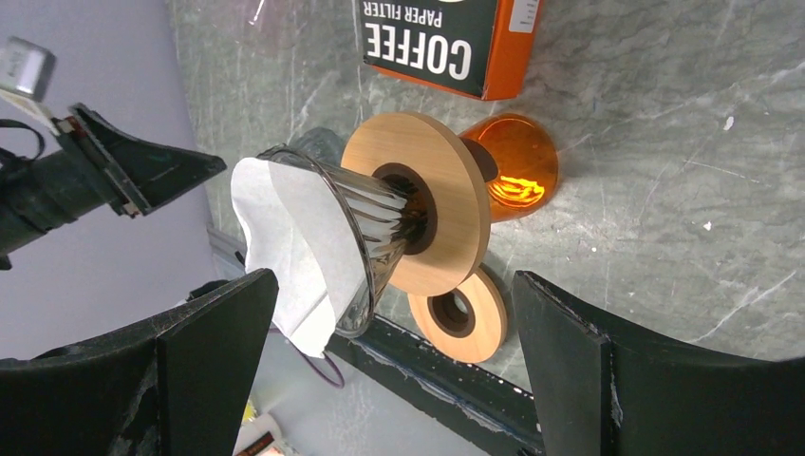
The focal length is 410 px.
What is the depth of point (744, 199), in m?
0.257
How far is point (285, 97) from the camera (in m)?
0.560
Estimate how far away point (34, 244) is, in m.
0.682
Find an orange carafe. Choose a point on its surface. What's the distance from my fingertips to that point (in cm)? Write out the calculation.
Where the fingertips would meet: at (393, 278), depth ≈ 14.9 cm
Orange carafe: at (515, 140), depth ≈ 31.4 cm
Forward = object depth - fingertip depth = 31.4 - 14.9 = 16.5 cm
Right of the fingertips ≈ 8.7 cm
Down from the fingertips ≈ -8.4 cm
Distance = √(forward² + right² + down²) = √(16.5² + 8.7² + (-8.4)²) = 20.5 cm
